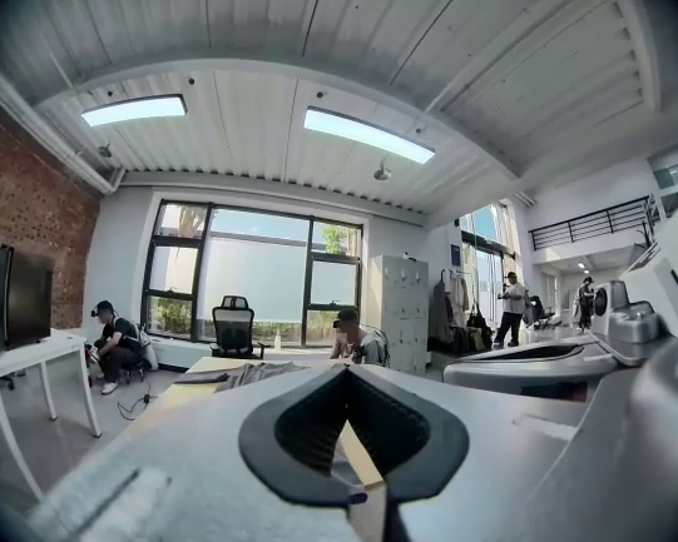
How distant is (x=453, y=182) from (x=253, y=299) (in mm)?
3341

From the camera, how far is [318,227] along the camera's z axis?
3.10m

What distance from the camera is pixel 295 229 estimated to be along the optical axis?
2.98 m

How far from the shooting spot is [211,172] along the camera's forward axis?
7.316ft

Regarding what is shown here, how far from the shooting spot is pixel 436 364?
8.857ft

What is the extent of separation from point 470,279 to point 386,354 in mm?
3418

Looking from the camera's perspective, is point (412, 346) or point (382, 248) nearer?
point (412, 346)

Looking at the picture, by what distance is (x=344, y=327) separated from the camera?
5.214 ft

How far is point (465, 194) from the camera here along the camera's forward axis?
92.75 inches

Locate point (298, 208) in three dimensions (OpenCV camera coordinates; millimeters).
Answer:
(-617, -966, 2797)

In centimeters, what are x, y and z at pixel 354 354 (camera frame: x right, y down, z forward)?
(13.0, 73.3, 155.8)

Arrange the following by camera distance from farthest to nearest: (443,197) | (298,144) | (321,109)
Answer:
1. (443,197)
2. (298,144)
3. (321,109)

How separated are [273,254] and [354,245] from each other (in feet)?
4.43

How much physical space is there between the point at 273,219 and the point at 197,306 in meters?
1.75

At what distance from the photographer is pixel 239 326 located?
6.766 feet

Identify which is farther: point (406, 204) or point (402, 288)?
point (406, 204)

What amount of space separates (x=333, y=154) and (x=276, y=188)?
998 mm

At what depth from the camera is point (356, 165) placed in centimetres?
220.2

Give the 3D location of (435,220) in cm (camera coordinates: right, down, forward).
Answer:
(169.5, -88.8, 305.3)

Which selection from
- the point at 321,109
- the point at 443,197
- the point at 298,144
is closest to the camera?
the point at 321,109

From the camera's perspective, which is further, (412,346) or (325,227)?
(325,227)

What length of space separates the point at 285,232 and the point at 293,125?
1627mm

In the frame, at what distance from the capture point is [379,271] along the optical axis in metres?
2.57
